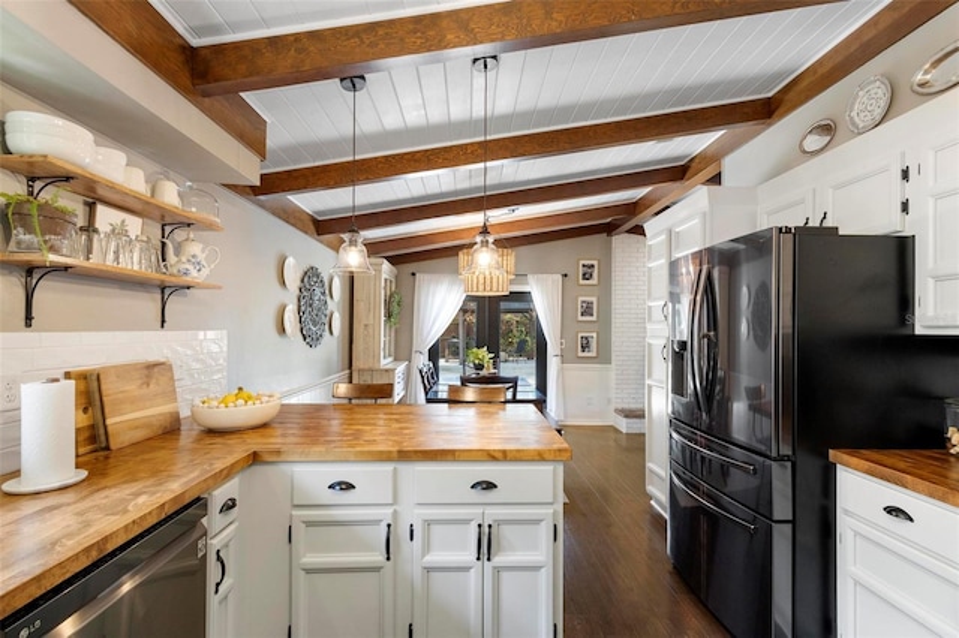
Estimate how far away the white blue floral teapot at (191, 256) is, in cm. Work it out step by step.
Edges: (164, 255), (220, 255)
Physical span ≈ 25.7 cm
Span in the image = 220 − 164 = 56 px
Focal length ≈ 440 px
Depth = focal length × physical span / span in the image = 440 × 25.7 / 56 = 201.9 cm
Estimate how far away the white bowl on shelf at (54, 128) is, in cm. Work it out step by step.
Edges: (5, 125), (92, 135)
Physical span ≈ 25.5 cm
Span in the image = √((92 − 5)² + (135 − 125)²) = 88 px
Depth = focal length × physical span / span in the image = 440 × 25.5 / 88 = 127.5 cm
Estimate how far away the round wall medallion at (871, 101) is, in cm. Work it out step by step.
Edges: (881, 75), (858, 135)
Physical span ≈ 31.9 cm
Span in the image = √((881 − 858)² + (135 − 75)²) = 64 px
Depth = focal length × physical span / span in the image = 440 × 31.9 / 64 = 219.3 cm
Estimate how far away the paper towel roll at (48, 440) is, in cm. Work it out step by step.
Edges: (47, 380), (47, 488)
Physical span ≈ 30.5 cm
Span in the image = 488 − 380 = 108 px
Depth = focal length × physical span / span in the image = 440 × 30.5 / 108 = 124.3 cm
